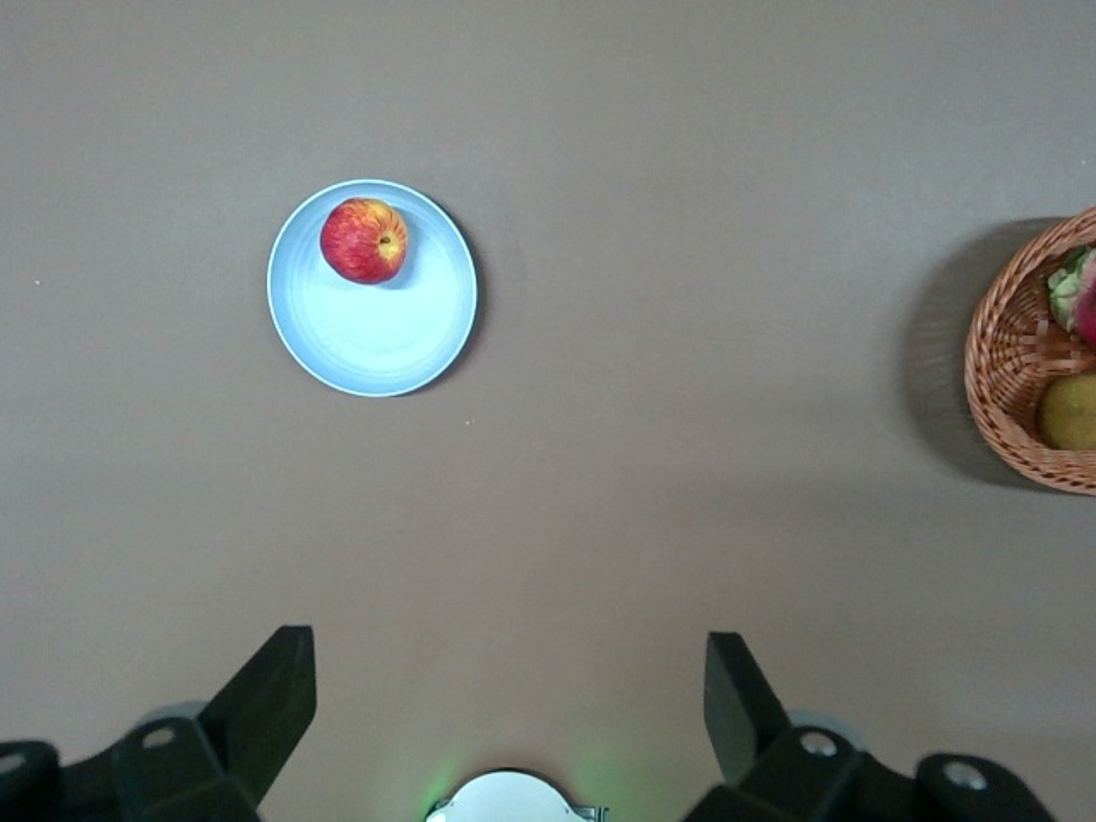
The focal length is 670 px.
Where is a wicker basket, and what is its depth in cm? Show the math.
Position in the image: (1018, 350)
Opposite edges: (1030, 242), (1030, 476)
Apparent size = 476 - 242 = 234 px
Real size ≈ 20.2 cm
Distance from the camera = focal length · real size / apparent size = 670 · 20.2 / 234 = 57.8 cm
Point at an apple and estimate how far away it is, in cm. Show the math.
Position in the image: (363, 235)
Opposite edges: (321, 240), (406, 240)
Apparent size = 406 - 321 = 85 px
Real size ≈ 7.3 cm
Distance from the camera = focal length · real size / apparent size = 670 · 7.3 / 85 = 57.5 cm
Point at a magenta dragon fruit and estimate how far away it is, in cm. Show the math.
Position in the image: (1071, 283)
Opposite edges: (1072, 252), (1072, 333)
Apparent size = 333 - 252 = 81 px
Real size ≈ 6.7 cm
Distance from the camera = focal length · real size / apparent size = 670 · 6.7 / 81 = 55.4 cm
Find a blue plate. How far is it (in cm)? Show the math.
Position in the image: (370, 341)
Opposite edges: (372, 180), (372, 396)
Apparent size = 396 - 180 = 216 px
Real size ≈ 19.9 cm
Distance from the camera = focal length · real size / apparent size = 670 · 19.9 / 216 = 61.7 cm
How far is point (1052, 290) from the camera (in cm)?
54.6
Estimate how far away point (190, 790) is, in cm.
8.7
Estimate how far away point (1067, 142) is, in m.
0.581
